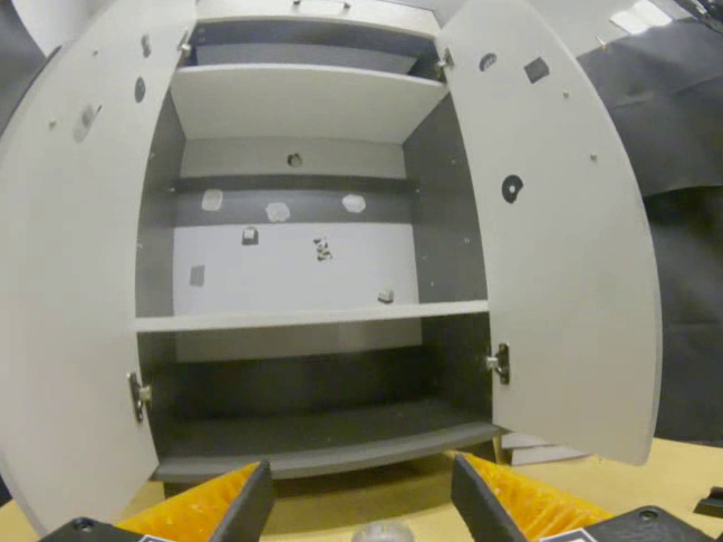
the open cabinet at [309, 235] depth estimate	69.1cm.
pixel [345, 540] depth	33.0cm.
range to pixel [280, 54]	60.1cm.
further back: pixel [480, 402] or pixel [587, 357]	Pixel [480, 402].
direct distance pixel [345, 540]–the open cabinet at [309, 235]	59.4cm.
